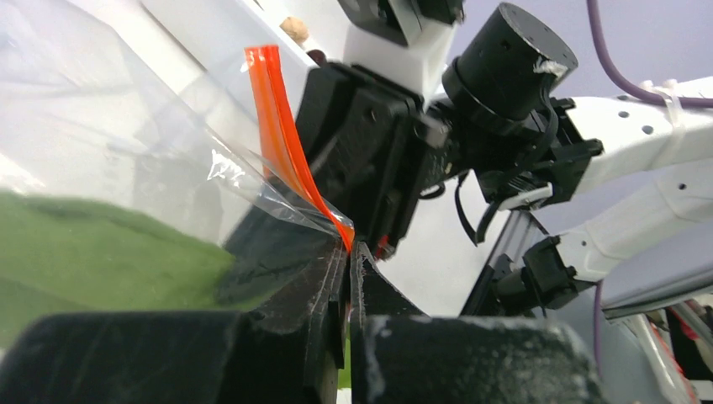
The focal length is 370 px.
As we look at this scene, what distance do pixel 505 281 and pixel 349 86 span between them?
48.8 cm

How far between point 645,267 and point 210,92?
857 millimetres

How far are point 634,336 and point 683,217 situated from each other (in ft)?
1.84

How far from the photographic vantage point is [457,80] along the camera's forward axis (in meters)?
0.23

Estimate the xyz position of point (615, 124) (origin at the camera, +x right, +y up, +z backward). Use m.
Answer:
(0.192, 0.062, -0.274)

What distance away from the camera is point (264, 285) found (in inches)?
6.86

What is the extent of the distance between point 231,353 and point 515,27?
218mm

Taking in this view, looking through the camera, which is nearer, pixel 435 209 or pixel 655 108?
pixel 655 108

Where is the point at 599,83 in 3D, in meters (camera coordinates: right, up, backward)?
(0.435, 0.224, -0.660)

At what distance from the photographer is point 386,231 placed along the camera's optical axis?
206 mm

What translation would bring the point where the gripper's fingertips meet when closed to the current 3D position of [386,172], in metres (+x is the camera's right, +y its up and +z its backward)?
(0.017, 0.033, -0.027)

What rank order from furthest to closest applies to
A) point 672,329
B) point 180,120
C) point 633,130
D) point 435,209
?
point 672,329 → point 435,209 → point 180,120 → point 633,130

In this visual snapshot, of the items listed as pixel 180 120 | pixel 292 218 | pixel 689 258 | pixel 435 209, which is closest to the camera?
pixel 292 218

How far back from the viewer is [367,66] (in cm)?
18.7

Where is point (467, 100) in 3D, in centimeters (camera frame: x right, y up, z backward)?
(6.5, 6.5, -22.2)

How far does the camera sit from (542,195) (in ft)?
0.89

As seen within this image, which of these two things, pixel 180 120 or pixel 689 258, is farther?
pixel 689 258

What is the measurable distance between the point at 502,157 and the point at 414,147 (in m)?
0.12

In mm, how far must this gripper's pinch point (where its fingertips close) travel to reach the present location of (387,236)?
65

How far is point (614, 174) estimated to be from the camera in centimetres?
29.4

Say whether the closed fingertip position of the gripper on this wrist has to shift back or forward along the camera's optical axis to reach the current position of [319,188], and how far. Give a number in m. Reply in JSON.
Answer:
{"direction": "forward", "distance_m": 0.032}

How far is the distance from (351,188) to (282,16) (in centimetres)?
62.7

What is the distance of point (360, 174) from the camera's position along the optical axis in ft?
0.57

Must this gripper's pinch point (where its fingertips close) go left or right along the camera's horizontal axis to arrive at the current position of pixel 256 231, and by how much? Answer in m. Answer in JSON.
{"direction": "left", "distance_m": 0.046}

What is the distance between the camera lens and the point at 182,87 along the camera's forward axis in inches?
18.27

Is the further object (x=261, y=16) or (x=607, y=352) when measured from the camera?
(x=607, y=352)

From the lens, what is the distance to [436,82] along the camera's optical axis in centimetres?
17.7
